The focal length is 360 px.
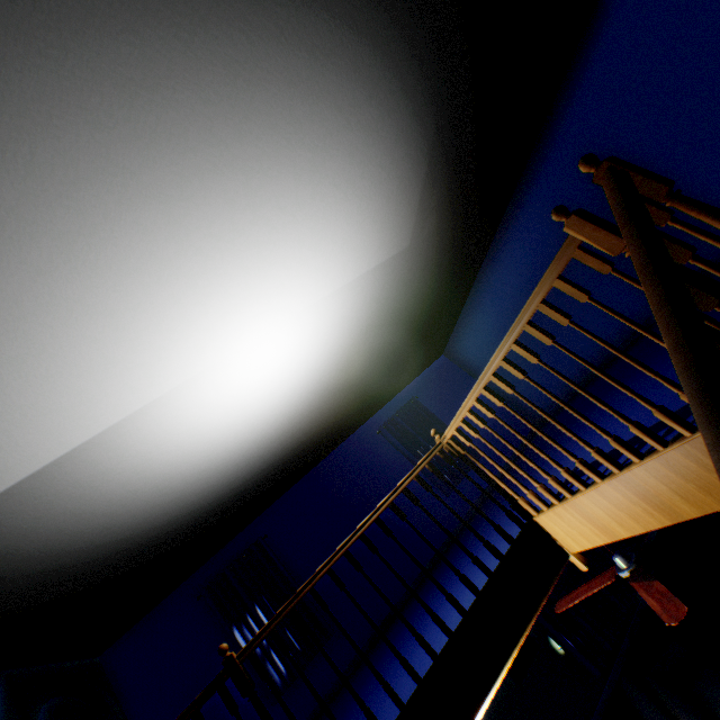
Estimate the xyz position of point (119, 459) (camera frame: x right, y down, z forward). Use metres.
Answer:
(-2.35, 0.97, 3.52)

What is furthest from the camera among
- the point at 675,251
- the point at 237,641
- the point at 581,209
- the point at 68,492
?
the point at 237,641

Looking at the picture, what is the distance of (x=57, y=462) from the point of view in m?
3.00

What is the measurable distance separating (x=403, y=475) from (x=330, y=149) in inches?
282

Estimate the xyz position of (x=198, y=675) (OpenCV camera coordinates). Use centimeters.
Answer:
(-275, 537, 612)

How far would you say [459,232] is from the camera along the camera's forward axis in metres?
6.03

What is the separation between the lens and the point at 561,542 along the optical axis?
317cm

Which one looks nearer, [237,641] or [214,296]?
[214,296]

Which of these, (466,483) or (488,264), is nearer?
(488,264)

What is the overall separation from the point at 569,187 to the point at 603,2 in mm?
2225

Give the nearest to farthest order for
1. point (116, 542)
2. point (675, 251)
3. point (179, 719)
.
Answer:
point (675, 251), point (179, 719), point (116, 542)

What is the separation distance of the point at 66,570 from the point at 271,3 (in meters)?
5.55

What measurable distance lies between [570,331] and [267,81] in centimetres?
716

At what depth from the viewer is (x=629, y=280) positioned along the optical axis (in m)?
1.69

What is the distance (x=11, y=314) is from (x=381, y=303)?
4246 millimetres

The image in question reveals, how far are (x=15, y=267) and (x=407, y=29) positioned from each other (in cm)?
322

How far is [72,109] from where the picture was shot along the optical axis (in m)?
1.75

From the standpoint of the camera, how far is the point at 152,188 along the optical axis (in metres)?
2.23

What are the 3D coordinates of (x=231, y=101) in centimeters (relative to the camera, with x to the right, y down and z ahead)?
(-80, -161, 225)

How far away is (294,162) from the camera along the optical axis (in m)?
2.85

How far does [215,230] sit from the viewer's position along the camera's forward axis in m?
2.72

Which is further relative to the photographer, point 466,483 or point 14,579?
point 466,483

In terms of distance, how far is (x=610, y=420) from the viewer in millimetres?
3889
